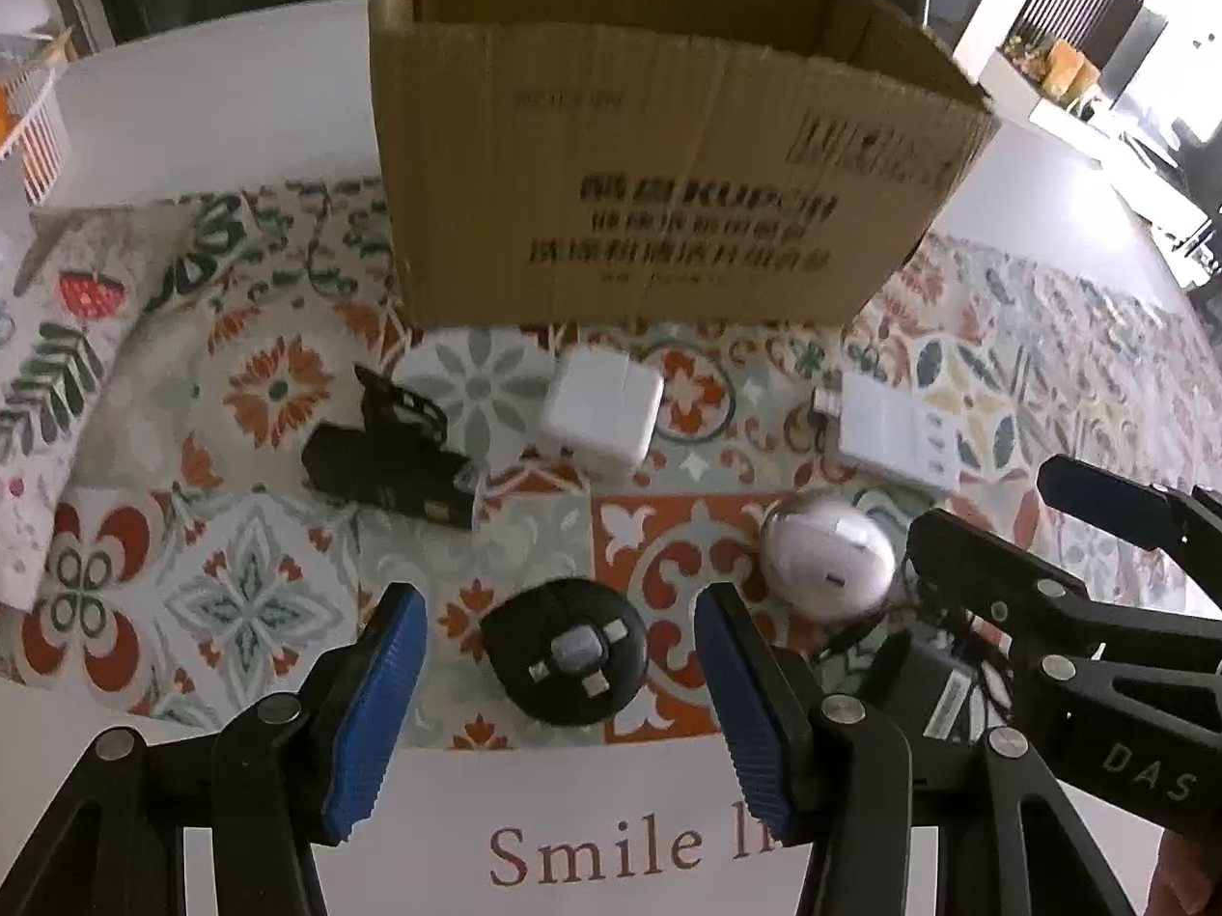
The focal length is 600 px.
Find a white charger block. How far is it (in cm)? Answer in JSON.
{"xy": [601, 405], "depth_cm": 22.8}
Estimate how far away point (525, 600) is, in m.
0.199
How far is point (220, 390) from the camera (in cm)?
24.4
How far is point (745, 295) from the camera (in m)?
0.265
